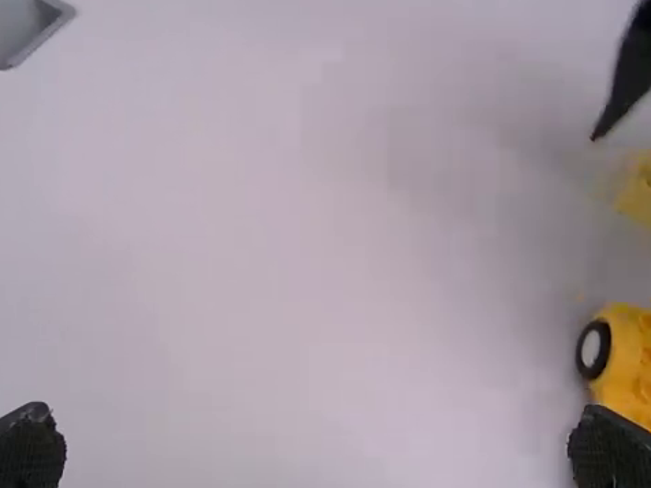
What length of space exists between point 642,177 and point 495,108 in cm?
8.8

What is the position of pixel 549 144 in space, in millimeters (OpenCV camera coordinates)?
(130, -58, 313)

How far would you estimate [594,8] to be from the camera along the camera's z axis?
0.364 metres

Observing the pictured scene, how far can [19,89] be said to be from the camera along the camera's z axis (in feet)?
1.039

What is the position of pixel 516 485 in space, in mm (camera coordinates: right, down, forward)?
(83, 105, 232)

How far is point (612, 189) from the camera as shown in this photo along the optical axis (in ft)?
0.986

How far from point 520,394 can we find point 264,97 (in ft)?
0.703

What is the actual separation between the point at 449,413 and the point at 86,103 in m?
0.266

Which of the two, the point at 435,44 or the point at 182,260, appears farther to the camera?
the point at 435,44

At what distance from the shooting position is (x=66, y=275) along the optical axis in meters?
0.265

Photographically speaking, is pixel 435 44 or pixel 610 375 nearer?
pixel 610 375

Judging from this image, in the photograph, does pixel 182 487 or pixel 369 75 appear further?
pixel 369 75

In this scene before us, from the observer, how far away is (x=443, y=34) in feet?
1.142

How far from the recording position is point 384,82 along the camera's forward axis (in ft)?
1.078

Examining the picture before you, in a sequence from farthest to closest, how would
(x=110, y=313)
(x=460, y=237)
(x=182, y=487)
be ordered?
(x=460, y=237), (x=110, y=313), (x=182, y=487)

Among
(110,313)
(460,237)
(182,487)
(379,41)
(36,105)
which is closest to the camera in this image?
(182,487)

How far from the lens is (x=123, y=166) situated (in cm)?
29.5

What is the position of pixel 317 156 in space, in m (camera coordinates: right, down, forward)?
(-0.004, -0.050, 0.303)

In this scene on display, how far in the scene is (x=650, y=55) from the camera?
0.224 meters

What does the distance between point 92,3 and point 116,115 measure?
3.97 inches

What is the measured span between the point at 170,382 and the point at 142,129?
0.148 m

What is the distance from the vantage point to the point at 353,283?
0.886 feet

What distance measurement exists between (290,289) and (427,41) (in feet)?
0.627
